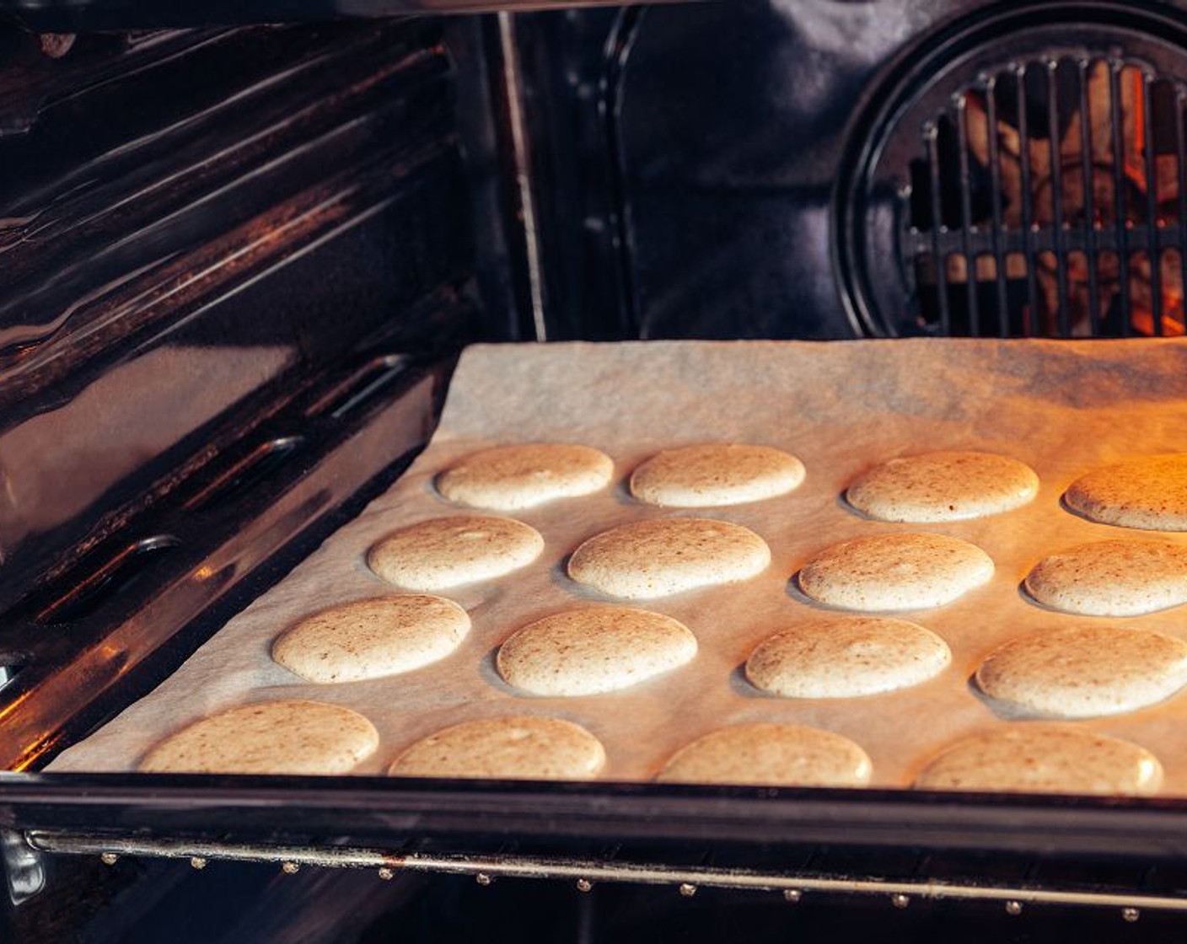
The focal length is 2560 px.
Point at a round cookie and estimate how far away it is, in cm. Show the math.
Pixel: (1044, 763)
Edge pixels: (927, 764), (1160, 764)
Apparent span = 1160 - 927 = 233 px
True span ~ 5.8 cm
Distance from the camera = focal length * true span / apparent span = 2560 * 5.8 / 233 = 63.7 cm
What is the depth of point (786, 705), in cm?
69.4
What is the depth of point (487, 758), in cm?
67.0
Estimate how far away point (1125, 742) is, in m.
0.651
